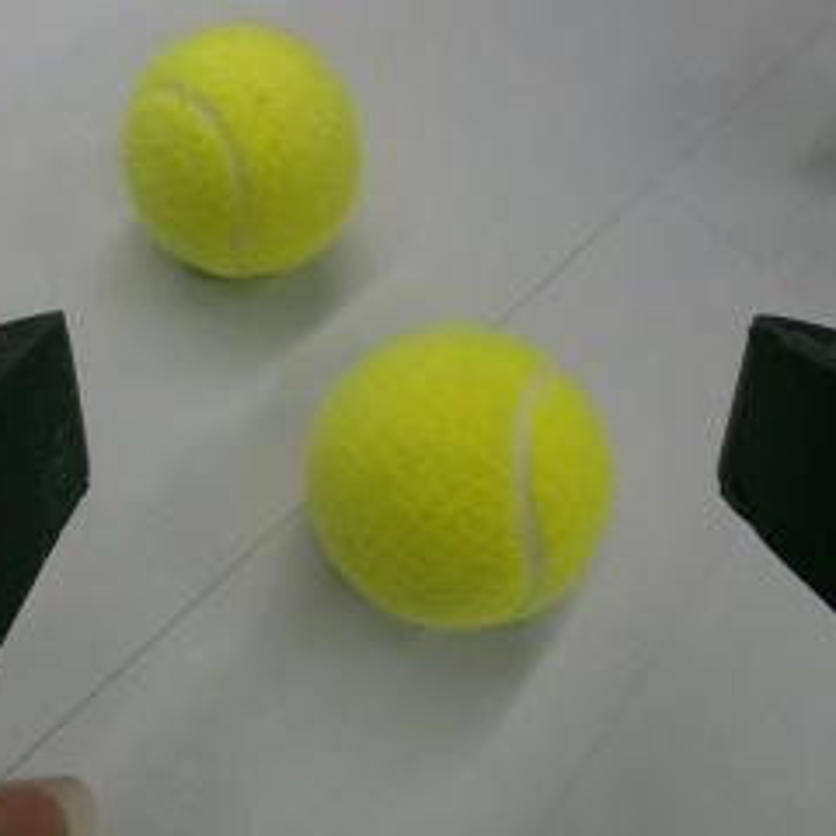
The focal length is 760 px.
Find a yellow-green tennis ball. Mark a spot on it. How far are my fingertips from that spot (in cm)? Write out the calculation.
Where the fingertips would meet: at (388, 385), depth ≈ 10.8 cm
Yellow-green tennis ball: at (238, 148), depth ≈ 18.2 cm
Ahead = object depth - fingertip depth = 18.2 - 10.8 = 7.4 cm
Right of the fingertips ≈ -3.3 cm
Down from the fingertips ≈ -6.1 cm
Distance = sqrt(ahead^2 + right^2 + down^2) = sqrt(7.4^2 + (-3.3)^2 + (-6.1)^2) = 10.1 cm
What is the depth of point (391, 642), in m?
0.183
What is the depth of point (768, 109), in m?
0.332
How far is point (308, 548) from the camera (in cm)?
19.1
